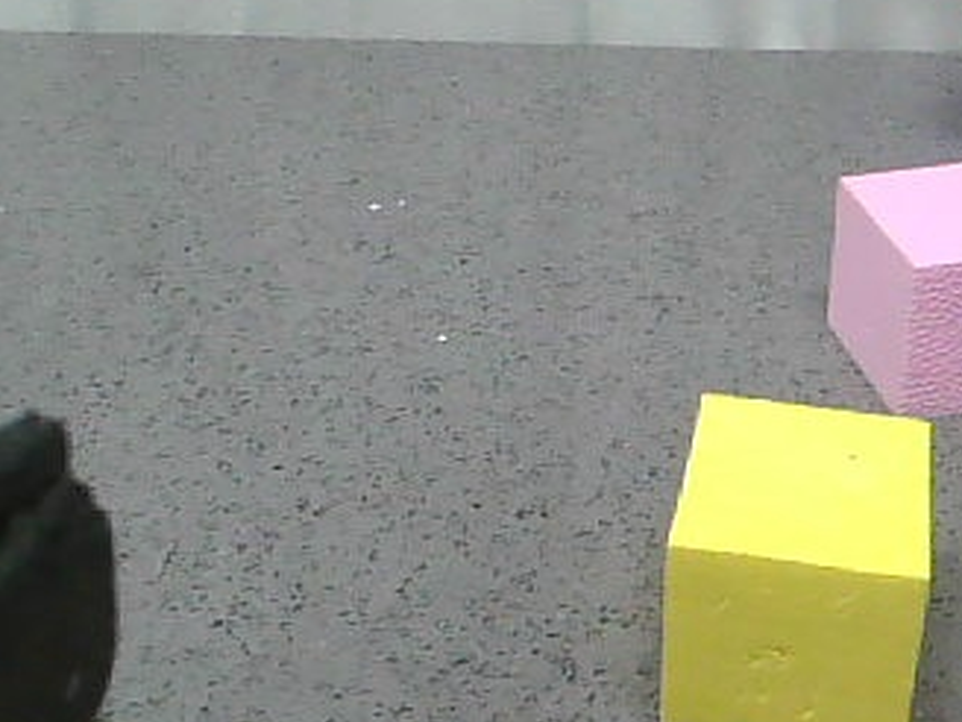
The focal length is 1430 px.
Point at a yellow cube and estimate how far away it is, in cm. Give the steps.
Position in the image: (802, 541)
Edges: (668, 564), (927, 596)
Apparent span = √((927 - 668)² + (596 - 564)²) = 261 px
Real span ≈ 5.9 cm
Depth = focal length × real span / apparent span = 1430 × 5.9 / 261 = 32.3 cm
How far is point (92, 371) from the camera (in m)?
0.490
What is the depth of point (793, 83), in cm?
71.3
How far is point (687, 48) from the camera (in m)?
0.752
